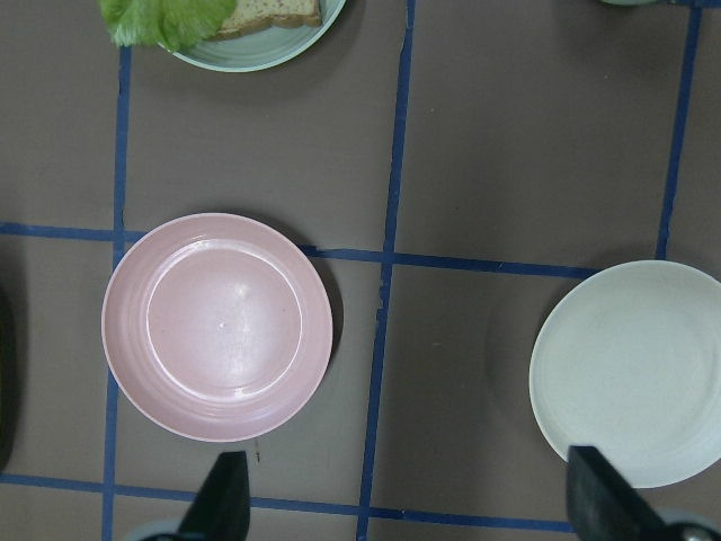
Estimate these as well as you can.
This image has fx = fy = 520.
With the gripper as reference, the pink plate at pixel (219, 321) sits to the left.
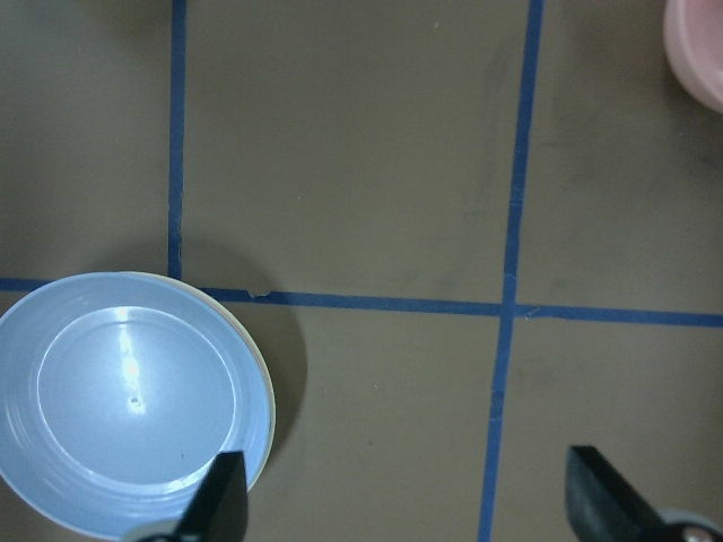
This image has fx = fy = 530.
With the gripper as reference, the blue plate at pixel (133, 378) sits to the left.
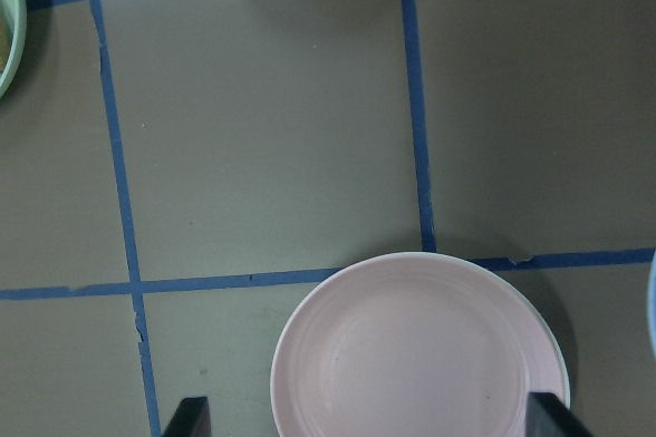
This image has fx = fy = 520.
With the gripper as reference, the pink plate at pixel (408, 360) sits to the right.
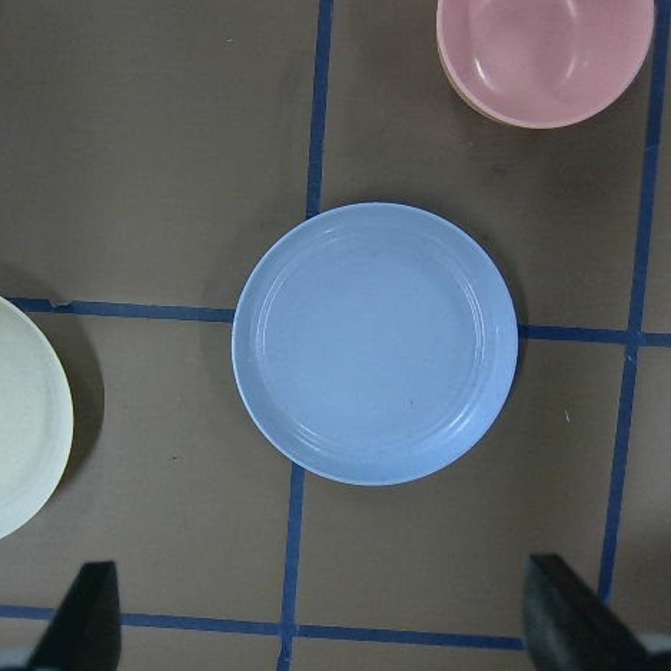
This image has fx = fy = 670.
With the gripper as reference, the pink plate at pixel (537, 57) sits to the right.
